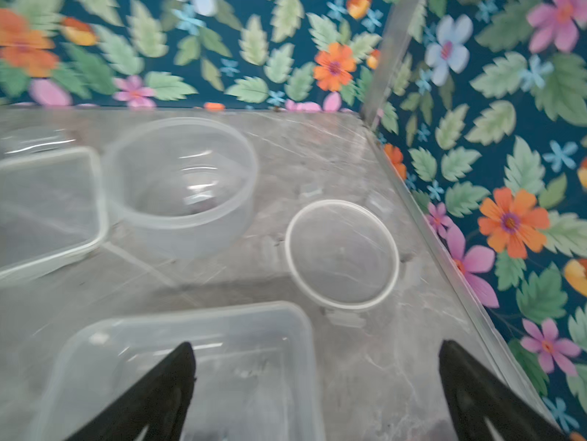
between the surface at (80,23) and the surface at (544,304) which is further from camera The surface at (80,23).
Which has the larger distance to the camera, the surface at (510,409) or the surface at (24,26)? The surface at (24,26).
please estimate depth for the surface at (108,215) 32 cm.
How far off is the surface at (179,290) from whoever took this picture? 28 cm.
From this vantage point, how far off is the surface at (575,89)? 24 cm.
